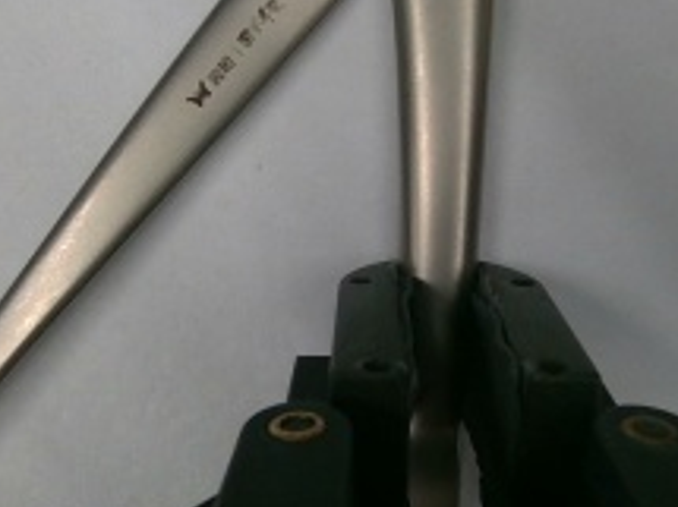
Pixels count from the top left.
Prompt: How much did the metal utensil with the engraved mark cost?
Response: I can't tell its price from the photo.

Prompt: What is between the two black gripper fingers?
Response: A silver metal handle is between the gripper fingers.

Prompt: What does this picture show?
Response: A black gripper closes around a metal handle over a plain grey surface, with a second, engraved metal handle lying to the left.

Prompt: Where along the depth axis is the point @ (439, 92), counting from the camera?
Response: about 84 mm

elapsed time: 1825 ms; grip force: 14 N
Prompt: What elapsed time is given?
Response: The elapsed time given is 1825 ms.

